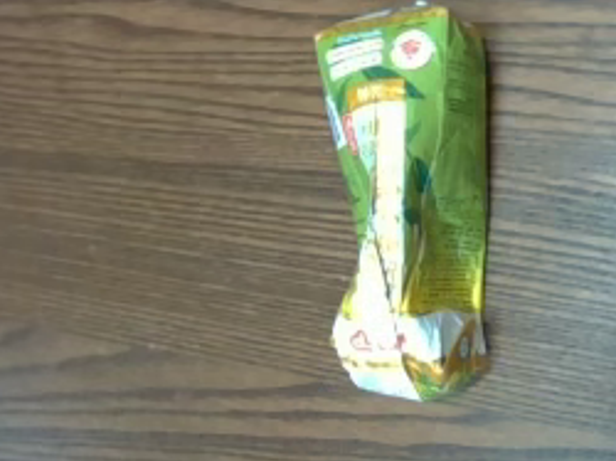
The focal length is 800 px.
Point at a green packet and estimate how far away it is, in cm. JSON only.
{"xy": [400, 57], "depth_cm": 27.5}
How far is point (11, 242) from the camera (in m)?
0.418
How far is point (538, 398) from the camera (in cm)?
30.9
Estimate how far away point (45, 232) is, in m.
0.408
